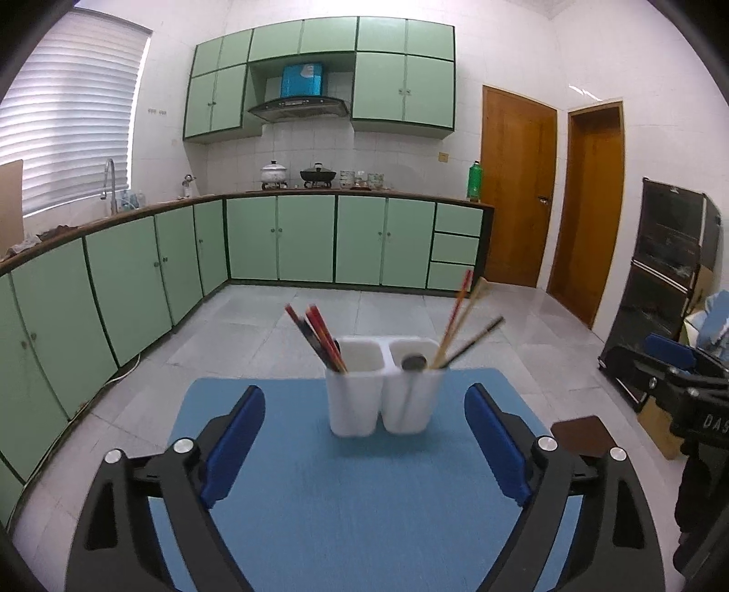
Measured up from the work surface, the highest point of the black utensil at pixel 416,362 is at 14.2 cm.
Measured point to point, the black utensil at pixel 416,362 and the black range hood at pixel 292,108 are 223.8 cm apart.
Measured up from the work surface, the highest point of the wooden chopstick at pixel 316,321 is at 20.6 cm.
